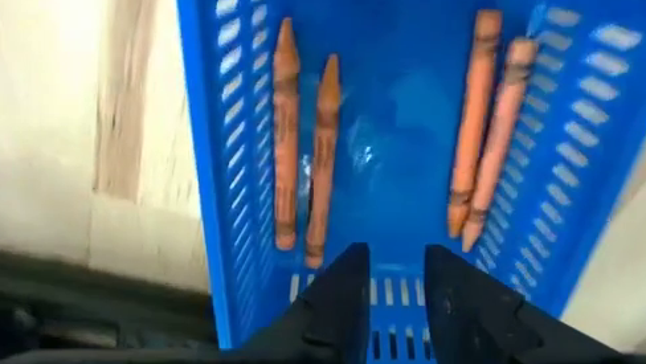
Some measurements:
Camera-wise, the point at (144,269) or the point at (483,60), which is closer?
The point at (483,60).
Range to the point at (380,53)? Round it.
15 cm.
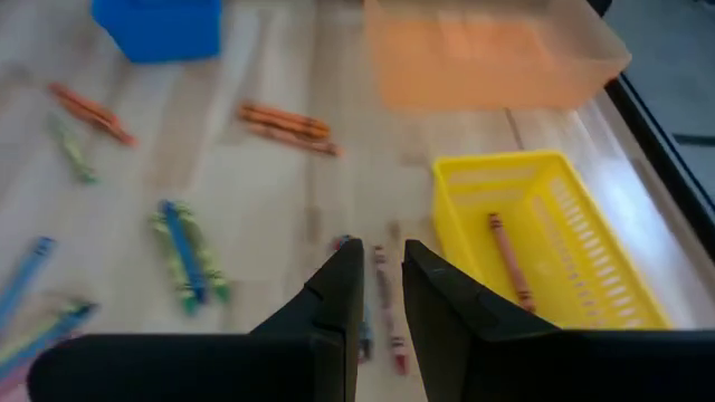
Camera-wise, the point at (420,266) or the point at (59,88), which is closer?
The point at (420,266).
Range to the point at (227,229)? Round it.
28 cm.
